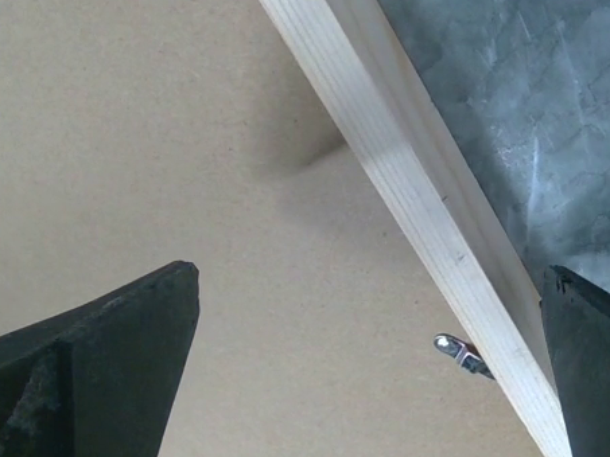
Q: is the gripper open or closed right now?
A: open
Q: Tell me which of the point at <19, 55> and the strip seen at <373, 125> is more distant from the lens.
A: The point at <19, 55>.
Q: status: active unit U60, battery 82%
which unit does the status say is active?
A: U60
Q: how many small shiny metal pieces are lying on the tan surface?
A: one
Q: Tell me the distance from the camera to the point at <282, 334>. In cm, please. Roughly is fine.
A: Around 22 cm.
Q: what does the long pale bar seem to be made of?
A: wood
